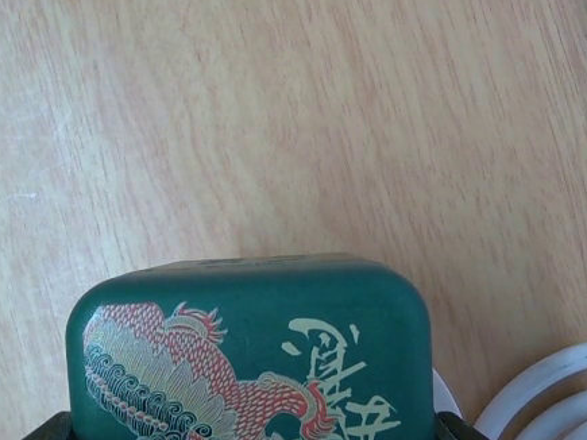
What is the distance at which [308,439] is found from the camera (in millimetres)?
75

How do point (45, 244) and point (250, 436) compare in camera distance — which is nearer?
point (250, 436)

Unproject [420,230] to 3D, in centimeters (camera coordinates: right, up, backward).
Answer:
(3.8, -0.3, -16.4)

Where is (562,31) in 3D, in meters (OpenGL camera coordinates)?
(0.078, 0.055, -0.164)

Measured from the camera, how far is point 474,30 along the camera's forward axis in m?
0.165

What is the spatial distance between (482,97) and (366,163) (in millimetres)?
39

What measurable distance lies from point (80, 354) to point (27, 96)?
0.124 m

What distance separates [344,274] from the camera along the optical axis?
0.080 m

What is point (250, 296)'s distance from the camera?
0.077m

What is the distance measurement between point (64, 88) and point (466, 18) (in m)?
0.127

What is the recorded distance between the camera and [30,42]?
17.0 centimetres

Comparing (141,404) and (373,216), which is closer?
(141,404)

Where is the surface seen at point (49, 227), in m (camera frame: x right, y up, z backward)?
(-0.080, -0.002, -0.168)

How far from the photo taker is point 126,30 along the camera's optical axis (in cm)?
16.9

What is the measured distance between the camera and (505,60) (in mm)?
164

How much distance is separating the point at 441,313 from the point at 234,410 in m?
0.102

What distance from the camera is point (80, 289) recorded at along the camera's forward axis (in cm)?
16.7

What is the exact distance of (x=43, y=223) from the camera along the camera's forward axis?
168 millimetres

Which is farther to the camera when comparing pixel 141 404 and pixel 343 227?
pixel 343 227

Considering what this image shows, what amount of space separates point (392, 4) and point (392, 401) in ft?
0.423
